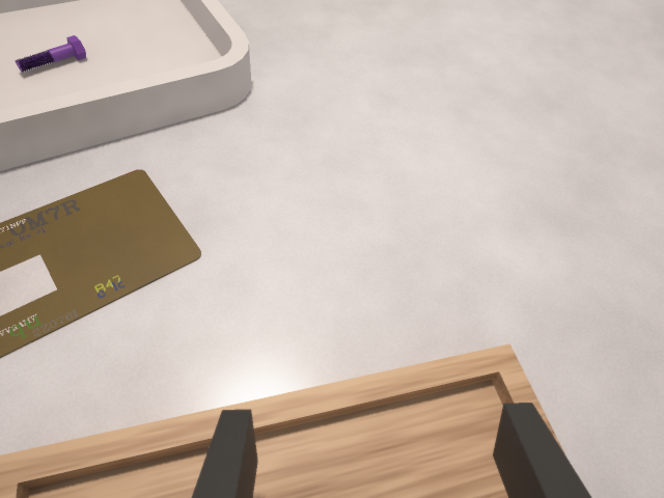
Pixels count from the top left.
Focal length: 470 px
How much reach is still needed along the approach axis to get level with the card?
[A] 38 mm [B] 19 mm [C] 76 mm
C
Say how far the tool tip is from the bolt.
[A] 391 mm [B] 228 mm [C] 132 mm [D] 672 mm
B
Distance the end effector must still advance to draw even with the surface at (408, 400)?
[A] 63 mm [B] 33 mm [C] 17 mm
B
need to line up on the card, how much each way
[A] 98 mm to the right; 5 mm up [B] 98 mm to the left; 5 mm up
B
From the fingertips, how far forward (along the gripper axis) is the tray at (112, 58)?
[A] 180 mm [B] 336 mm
A
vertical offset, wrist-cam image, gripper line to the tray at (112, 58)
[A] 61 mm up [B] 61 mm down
A
